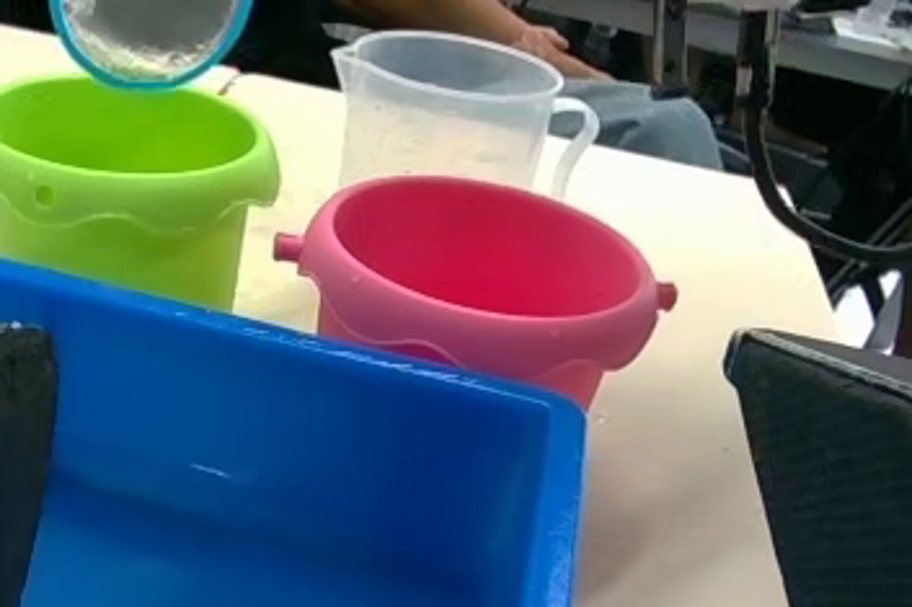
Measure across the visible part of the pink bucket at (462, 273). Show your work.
True size ≈ 11.2 cm
Edge pixels: (308, 231), (654, 326)
Size in pixels = √((654 - 308)² + (326 - 231)²) = 359 px
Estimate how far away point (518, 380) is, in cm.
28.6
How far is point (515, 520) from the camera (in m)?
0.278
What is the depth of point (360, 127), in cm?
43.4
